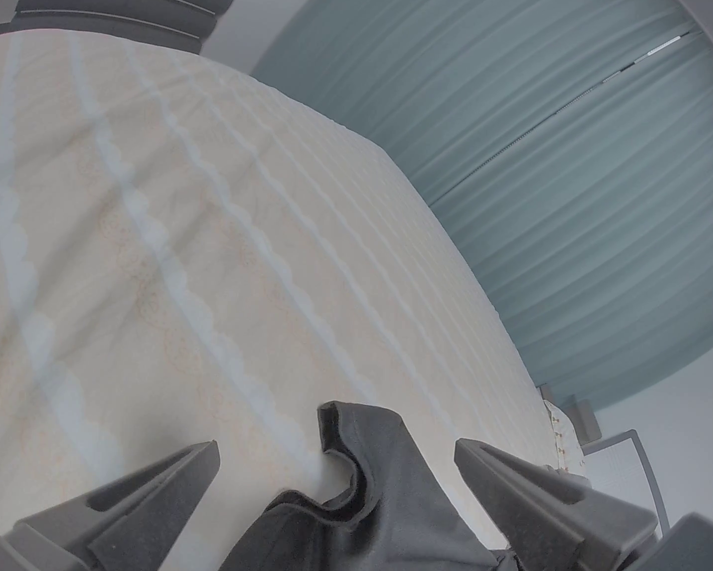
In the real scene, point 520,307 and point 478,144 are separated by 90 cm, point to point.
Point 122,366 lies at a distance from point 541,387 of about 196 cm.
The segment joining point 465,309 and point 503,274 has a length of 93 cm.
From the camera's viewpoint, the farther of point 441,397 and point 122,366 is point 441,397.
